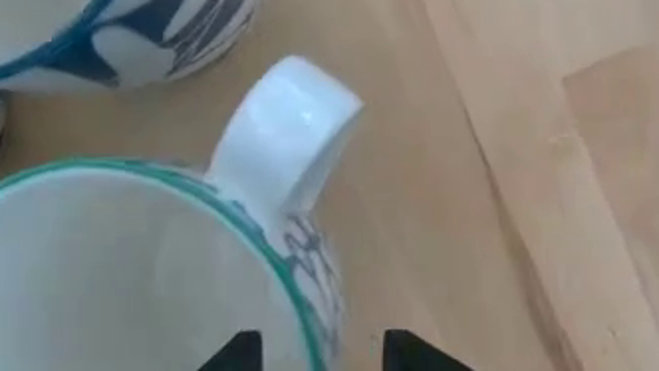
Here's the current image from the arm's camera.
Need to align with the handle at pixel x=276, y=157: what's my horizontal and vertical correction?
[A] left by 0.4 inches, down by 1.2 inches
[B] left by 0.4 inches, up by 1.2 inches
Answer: [B] left by 0.4 inches, up by 1.2 inches
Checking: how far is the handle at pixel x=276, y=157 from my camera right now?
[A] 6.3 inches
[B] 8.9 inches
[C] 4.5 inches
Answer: [C] 4.5 inches
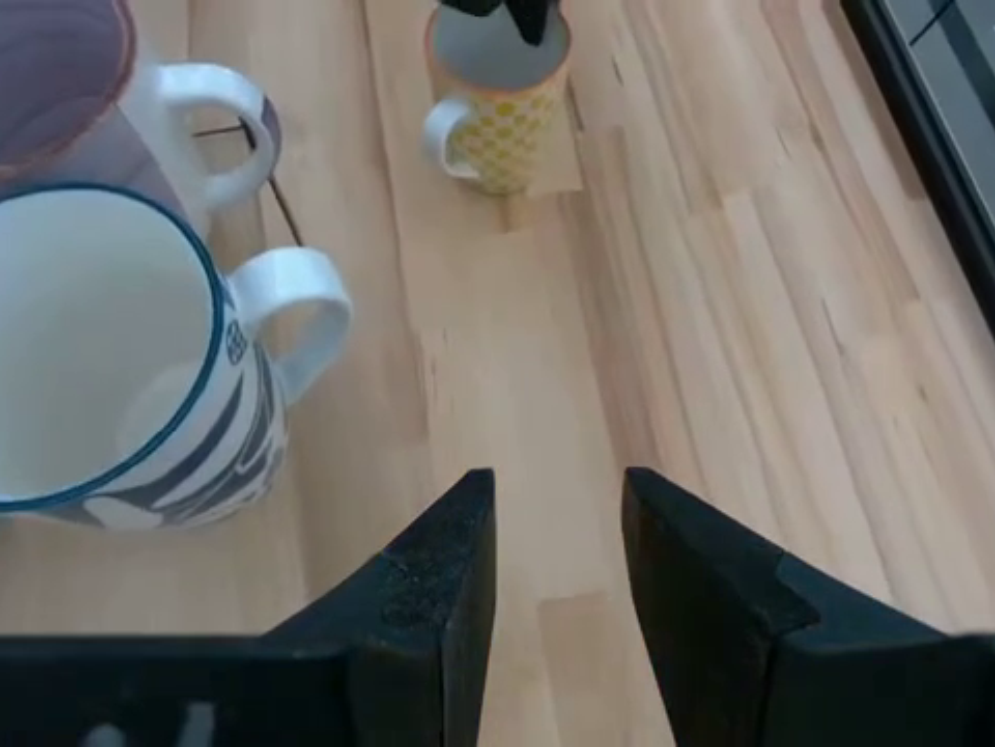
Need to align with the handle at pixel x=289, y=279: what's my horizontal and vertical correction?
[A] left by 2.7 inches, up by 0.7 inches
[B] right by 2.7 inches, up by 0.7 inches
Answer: [A] left by 2.7 inches, up by 0.7 inches
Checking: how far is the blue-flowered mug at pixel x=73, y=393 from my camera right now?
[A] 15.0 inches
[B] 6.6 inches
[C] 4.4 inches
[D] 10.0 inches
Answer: [B] 6.6 inches
